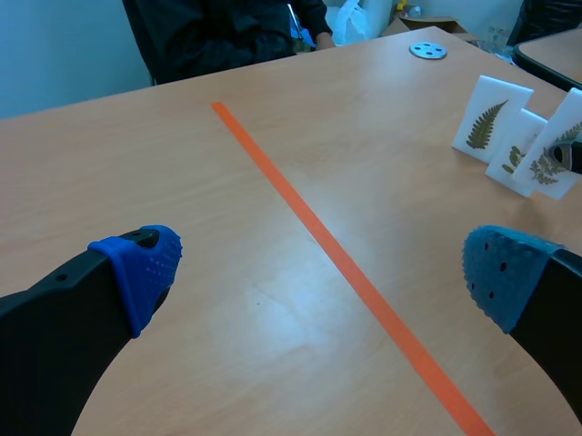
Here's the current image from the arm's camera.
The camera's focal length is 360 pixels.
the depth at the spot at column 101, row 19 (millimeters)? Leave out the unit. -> 877
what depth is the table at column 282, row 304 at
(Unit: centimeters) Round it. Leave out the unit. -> 34
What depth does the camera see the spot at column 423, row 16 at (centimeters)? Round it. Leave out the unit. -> 206
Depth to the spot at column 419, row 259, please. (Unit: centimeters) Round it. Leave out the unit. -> 38
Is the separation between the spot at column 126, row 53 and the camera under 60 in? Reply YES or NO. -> YES
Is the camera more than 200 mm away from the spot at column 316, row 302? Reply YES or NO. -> YES
